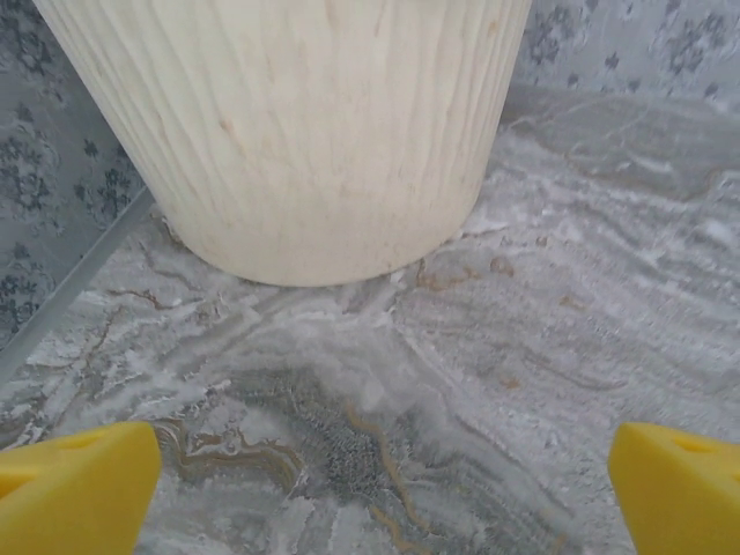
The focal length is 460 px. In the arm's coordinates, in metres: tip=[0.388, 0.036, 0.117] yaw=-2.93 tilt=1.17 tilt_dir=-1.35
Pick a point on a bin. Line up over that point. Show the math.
Bin: at (288, 117)
Where the gripper would land: (388, 554)
Offset right in the image ≈ -0.033 m
Offset up in the image ≈ 0.121 m
Image right, in the arm's axes = (cos(yaw), sin(yaw)) = (cos(-2.93), sin(-2.93)) = (-0.978, -0.210)
Image up, in the arm's axes = (-sin(yaw), cos(yaw)) = (0.210, -0.978)
Move = offset right × image right + offset up × image up = -0.033 × (-0.978, -0.210) + 0.121 × (0.210, -0.978) = (0.058, -0.111) m
Target = tip + move = (0.388, 0.036) + (0.058, -0.111) = (0.446, -0.075) m
Distance to move = √(0.058² + (-0.111)²) = 0.125 m
Lined up already (within 0.02 m)? 0.125 ≥ 0.02, so no
